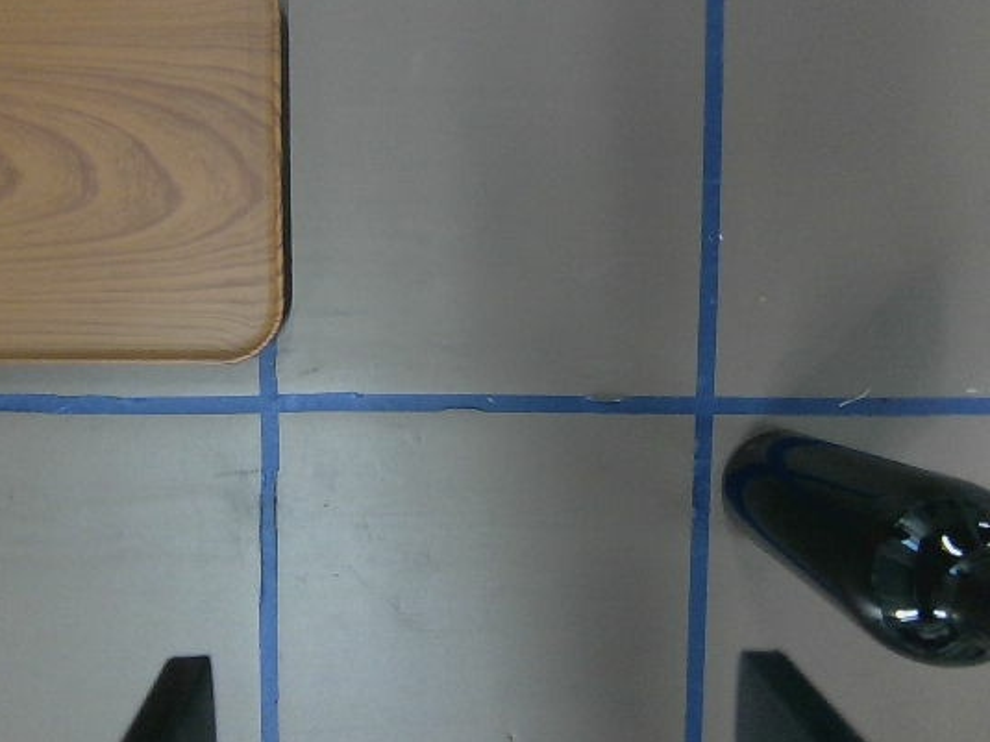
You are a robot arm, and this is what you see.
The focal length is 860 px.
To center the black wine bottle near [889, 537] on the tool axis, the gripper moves 17.1 cm to the right and 2.4 cm down.
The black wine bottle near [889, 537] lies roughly 23.5 cm from the fingertips.
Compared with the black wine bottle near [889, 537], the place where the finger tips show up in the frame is lower.
